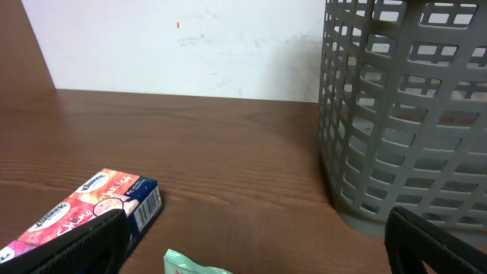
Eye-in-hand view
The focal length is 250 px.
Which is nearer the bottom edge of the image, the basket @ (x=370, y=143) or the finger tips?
The finger tips
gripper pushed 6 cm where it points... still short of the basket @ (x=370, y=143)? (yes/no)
Yes
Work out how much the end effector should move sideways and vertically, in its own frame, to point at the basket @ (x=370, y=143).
11.2 cm right and 2.9 cm down
